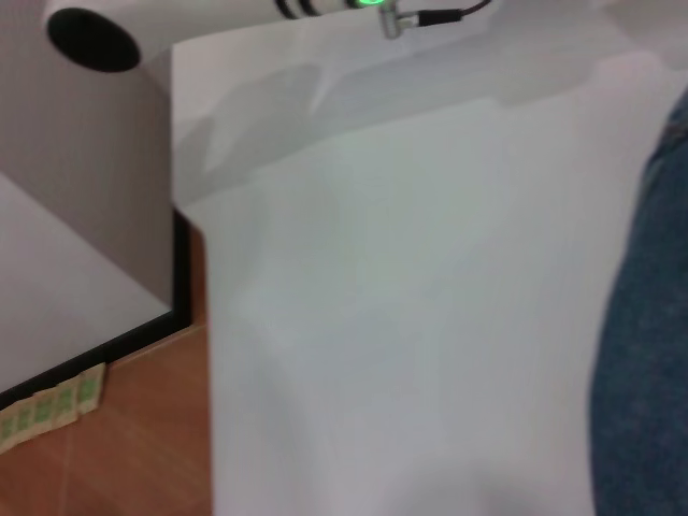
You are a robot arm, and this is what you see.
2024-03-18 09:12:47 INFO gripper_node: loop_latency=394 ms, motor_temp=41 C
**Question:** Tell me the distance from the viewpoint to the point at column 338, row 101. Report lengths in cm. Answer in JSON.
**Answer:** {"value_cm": 41.8}

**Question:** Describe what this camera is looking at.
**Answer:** The view looks down on a plain white surface with nothing set out on its open area. A white cylindrical device with a cable runs along the top, and blue denim fabric fills part of the right side. On the left, a brown floor meets a pale wall, with a few pale yellowish pieces with green markings lying near its base.

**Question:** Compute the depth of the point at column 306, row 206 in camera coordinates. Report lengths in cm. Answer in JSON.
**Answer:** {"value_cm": 37.4}

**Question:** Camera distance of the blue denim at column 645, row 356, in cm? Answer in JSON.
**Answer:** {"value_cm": 24.5}

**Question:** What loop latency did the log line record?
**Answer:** 394 ms

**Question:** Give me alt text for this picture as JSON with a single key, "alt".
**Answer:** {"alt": "A bare white surface seen from above, with a white cylindrical device at the top, blue denim at the right and a brown floor at the lower left."}

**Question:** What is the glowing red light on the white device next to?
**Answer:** The glowing light is green, not red, and it is next to a metal cable connector.

